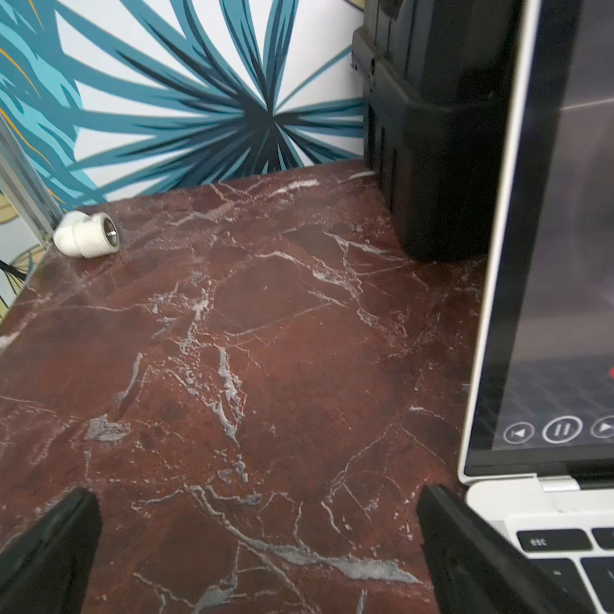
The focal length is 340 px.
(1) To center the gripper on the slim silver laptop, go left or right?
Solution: right
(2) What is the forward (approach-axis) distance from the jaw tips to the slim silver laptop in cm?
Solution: 4.3cm
